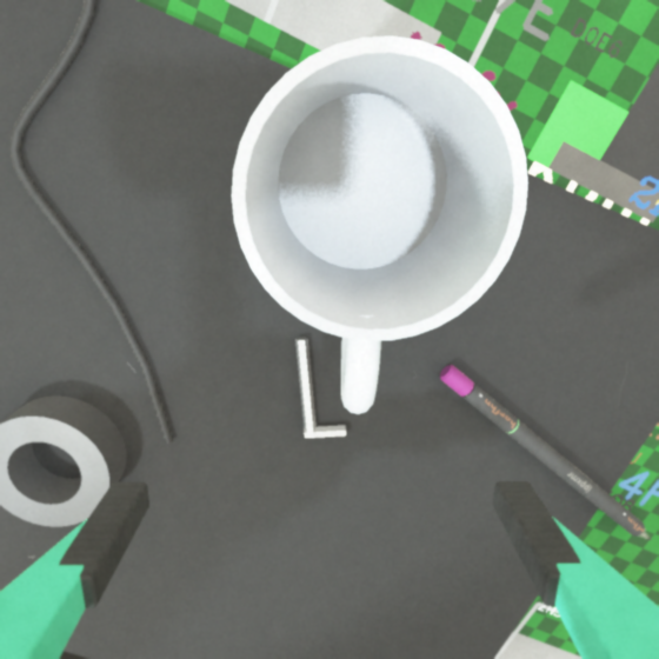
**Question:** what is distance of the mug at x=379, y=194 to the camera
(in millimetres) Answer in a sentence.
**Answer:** Along the camera's viewing axis, the mug at x=379, y=194 is 193 millimetres out.

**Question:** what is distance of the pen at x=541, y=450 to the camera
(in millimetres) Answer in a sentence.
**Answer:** Along the camera's viewing axis, the pen at x=541, y=450 is 225 millimetres out.

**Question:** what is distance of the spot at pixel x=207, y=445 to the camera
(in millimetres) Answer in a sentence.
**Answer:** Along the camera's viewing axis, the spot at pixel x=207, y=445 is 235 millimetres out.

